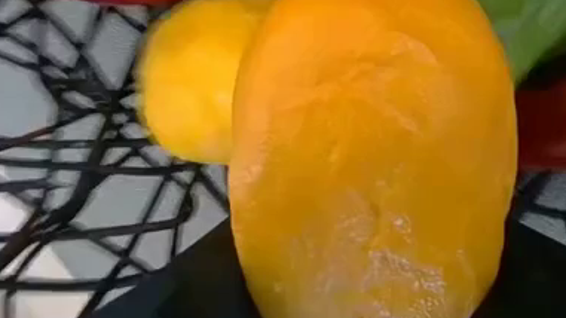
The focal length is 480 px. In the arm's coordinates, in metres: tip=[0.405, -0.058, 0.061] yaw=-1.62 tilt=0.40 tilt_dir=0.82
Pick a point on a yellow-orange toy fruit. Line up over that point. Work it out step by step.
Yellow-orange toy fruit: at (367, 159)
Spot straight below the gripper: (357, 223)
Offset right in the image ≈ 0.010 m
Offset up in the image ≈ 0.021 m
Image right, in the arm's axes = (cos(yaw), sin(yaw)) = (cos(-1.62), sin(-1.62)) = (-0.049, -0.999)
Image up, in the arm's axes = (-sin(yaw), cos(yaw)) = (0.999, -0.049)
Move = offset right × image right + offset up × image up = 0.010 × (-0.049, -0.999) + 0.021 × (0.999, -0.049) = (0.020, -0.011) m
New position = tip + move = (0.405, -0.058) + (0.020, -0.011) = (0.425, -0.069) m
Length of the move = √(0.020² + (-0.011)²) = 0.023 m
Lined up before the move (within 0.02 m)? 0.023 ≥ 0.02, so no
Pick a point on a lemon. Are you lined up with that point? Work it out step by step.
Lemon: at (187, 70)
Spot straight below the gripper: (357, 223)
Offset right in the image ≈ -0.046 m
Offset up in the image ≈ 0.035 m
Image right, in the arm's axes = (cos(yaw), sin(yaw)) = (cos(-1.62), sin(-1.62)) = (-0.049, -0.999)
Image up, in the arm's axes = (-sin(yaw), cos(yaw)) = (0.999, -0.049)
Move = offset right × image right + offset up × image up = -0.046 × (-0.049, -0.999) + 0.035 × (0.999, -0.049) = (0.037, 0.044) m
New position = tip + move = (0.405, -0.058) + (0.037, 0.044) = (0.442, -0.014) m
Length of the move = √(0.037² + 0.044²) = 0.057 m
Lined up (within 0.02 m)? 0.057 ≥ 0.02, so no
